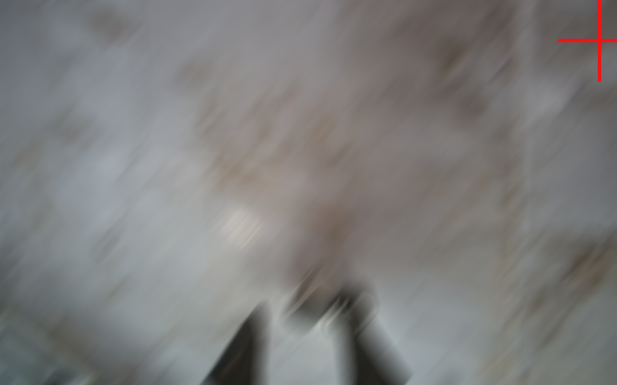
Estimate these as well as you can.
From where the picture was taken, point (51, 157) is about 116 mm away.
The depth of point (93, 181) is 117 mm.
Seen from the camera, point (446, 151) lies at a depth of 103 mm.
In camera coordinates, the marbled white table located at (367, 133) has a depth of 104 mm.
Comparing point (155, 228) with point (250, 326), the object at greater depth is point (155, 228).
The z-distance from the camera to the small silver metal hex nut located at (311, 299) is 96 mm.
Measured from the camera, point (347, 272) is 117 mm away.
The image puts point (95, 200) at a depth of 119 mm.
